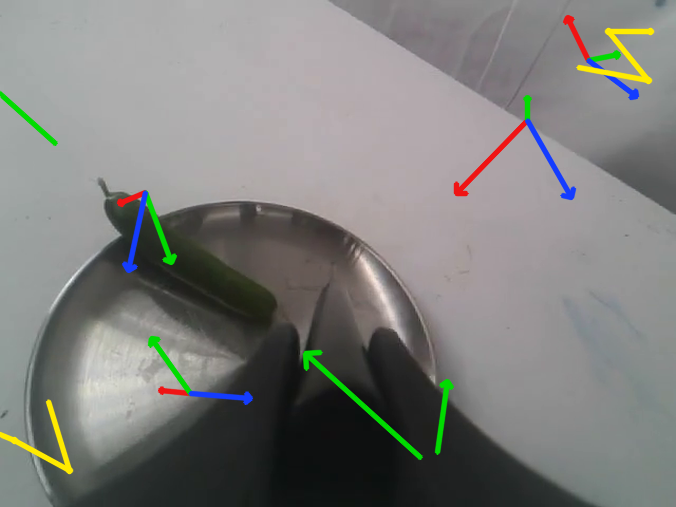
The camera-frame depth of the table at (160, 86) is 0.54 m.
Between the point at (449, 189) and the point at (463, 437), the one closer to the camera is the point at (463, 437).
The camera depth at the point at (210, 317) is 0.38 m.
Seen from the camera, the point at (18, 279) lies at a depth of 0.38 m.
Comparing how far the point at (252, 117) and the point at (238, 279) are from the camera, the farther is the point at (252, 117).
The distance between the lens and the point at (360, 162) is 0.50 m.
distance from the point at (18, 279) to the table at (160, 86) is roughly 0.25 m
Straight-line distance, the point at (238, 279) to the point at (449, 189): 0.23 m.
